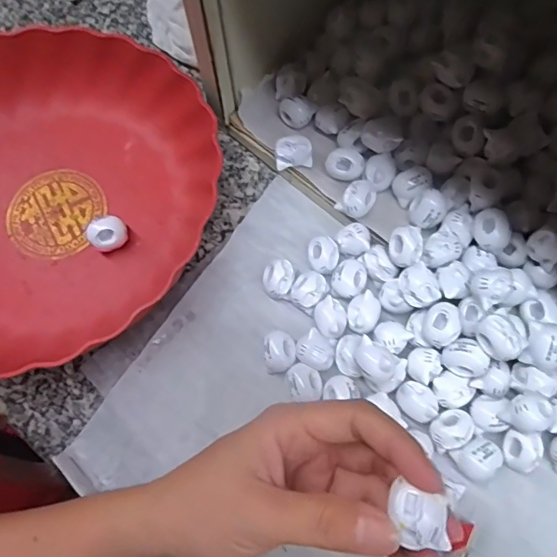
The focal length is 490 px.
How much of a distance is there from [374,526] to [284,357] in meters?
0.134

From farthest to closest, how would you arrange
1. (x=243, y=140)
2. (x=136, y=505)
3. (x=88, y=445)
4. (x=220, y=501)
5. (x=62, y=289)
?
(x=243, y=140), (x=62, y=289), (x=88, y=445), (x=136, y=505), (x=220, y=501)

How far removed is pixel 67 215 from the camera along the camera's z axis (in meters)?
0.353

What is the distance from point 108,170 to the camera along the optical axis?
1.204 feet

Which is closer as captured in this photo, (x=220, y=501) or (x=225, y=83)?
(x=220, y=501)

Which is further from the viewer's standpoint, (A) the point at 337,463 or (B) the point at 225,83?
(B) the point at 225,83

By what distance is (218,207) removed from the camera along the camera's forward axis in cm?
35.4

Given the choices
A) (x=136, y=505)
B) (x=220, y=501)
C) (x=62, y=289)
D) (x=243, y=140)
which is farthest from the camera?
(x=243, y=140)

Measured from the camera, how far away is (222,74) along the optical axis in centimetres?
31.6

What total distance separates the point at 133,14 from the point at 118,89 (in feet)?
0.352

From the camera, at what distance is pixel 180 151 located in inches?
13.91

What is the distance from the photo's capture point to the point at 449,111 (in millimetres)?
319

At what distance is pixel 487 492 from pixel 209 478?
17.7 centimetres

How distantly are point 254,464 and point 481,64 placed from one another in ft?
0.913

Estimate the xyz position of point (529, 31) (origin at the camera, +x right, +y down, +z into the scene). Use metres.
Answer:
(0.173, -0.170, 0.337)

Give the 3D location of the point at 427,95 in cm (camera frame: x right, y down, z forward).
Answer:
(9.8, -12.1, 32.1)

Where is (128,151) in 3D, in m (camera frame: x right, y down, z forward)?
(-0.115, -0.097, 0.373)

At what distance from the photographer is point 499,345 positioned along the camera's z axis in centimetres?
26.2

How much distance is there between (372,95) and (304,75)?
0.182ft

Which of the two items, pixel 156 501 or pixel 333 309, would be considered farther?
pixel 333 309

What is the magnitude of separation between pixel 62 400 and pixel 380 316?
0.209 m

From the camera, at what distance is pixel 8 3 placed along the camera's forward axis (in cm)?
44.5

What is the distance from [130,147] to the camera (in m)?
0.375
